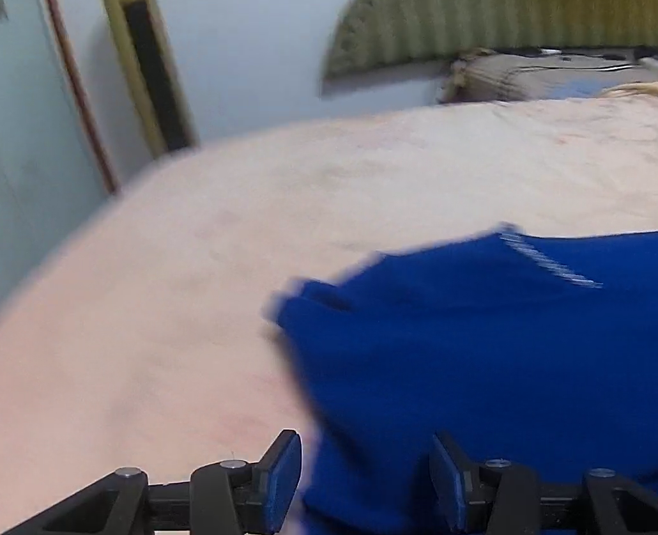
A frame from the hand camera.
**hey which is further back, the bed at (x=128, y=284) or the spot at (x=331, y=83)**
spot at (x=331, y=83)

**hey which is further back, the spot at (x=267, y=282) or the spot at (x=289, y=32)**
spot at (x=289, y=32)

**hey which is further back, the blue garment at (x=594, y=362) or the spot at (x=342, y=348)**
spot at (x=342, y=348)

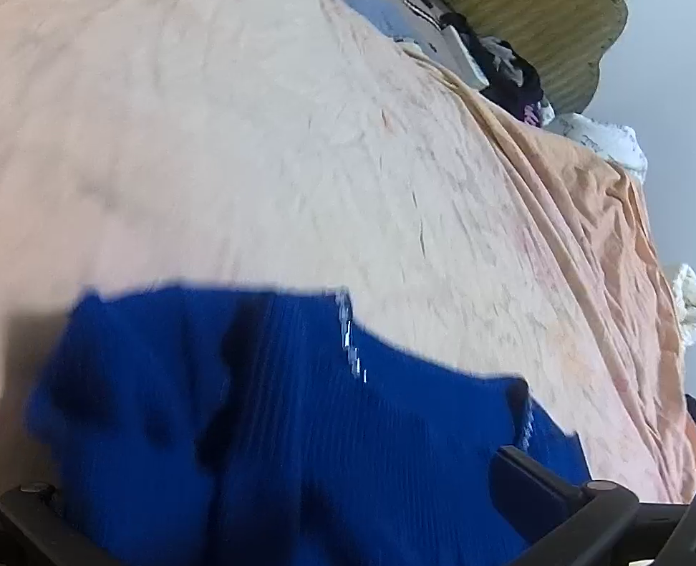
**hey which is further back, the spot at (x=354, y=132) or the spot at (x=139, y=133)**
spot at (x=354, y=132)

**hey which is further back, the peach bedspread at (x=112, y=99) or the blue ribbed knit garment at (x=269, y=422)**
peach bedspread

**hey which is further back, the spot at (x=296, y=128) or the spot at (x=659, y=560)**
spot at (x=296, y=128)

